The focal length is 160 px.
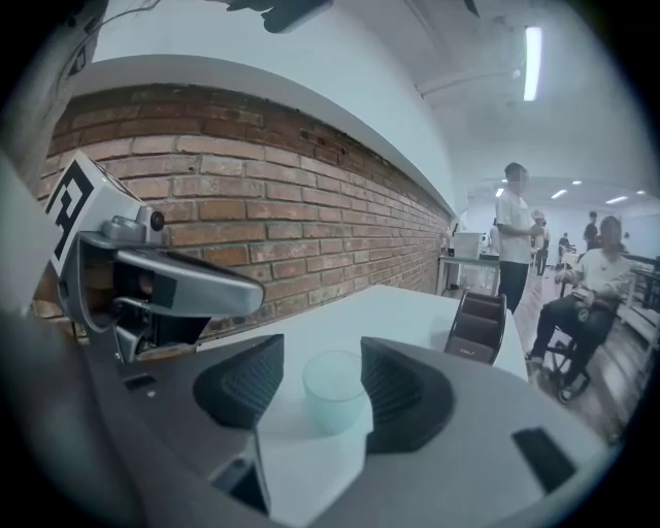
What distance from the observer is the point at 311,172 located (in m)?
0.483

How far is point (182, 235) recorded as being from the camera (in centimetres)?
27.8

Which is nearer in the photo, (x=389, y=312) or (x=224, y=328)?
(x=224, y=328)

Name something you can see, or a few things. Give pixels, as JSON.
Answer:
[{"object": "cup", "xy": [335, 390]}]

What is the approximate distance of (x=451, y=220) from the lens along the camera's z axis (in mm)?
2254

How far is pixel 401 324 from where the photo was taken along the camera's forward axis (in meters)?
0.397

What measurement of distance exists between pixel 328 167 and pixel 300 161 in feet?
0.394

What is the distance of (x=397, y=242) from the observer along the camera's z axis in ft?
2.975

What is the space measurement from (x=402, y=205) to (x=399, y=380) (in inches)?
42.50

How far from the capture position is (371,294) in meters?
0.644

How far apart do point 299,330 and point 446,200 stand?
1.948m

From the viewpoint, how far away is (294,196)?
17.86 inches

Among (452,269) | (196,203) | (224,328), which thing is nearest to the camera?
(196,203)

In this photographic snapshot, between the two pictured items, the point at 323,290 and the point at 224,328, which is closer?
the point at 224,328

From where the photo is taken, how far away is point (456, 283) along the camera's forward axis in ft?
7.764

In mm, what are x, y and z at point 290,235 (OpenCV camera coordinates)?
(-102, -86, 457)

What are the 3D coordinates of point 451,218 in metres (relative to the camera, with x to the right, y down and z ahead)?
(2.240, -0.818, 2.243)

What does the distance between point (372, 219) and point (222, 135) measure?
2.191 ft
